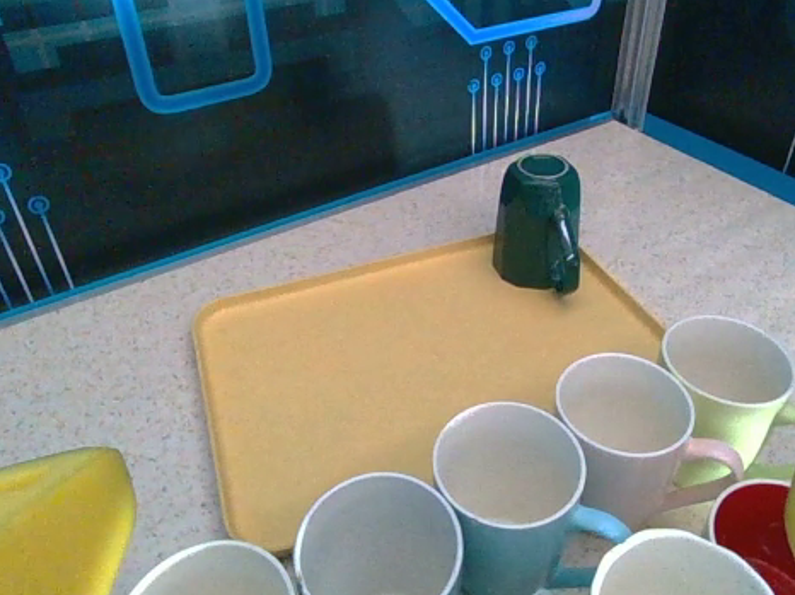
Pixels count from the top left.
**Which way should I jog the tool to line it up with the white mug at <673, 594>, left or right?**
right

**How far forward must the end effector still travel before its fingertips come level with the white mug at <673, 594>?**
14.3 centimetres

